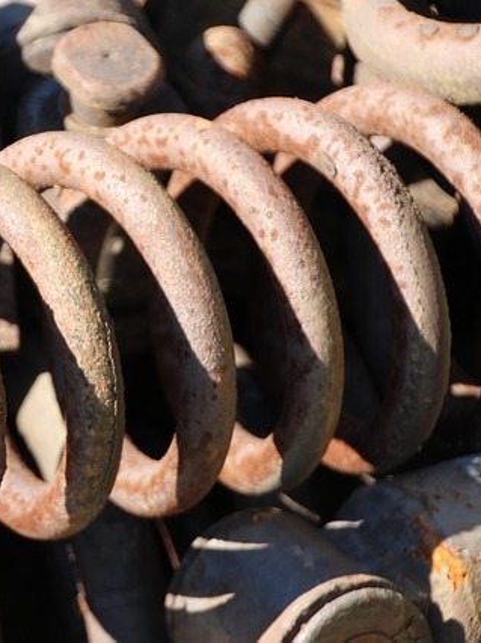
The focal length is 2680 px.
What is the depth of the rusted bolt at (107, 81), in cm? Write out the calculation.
Edges: (52, 73), (164, 73)
Physical size ≈ 4.0 cm
Size in pixels = 164 - 52 = 112 px
Depth = focal length * physical size / size in pixels = 2680 * 4.0 / 112 = 95.7 cm
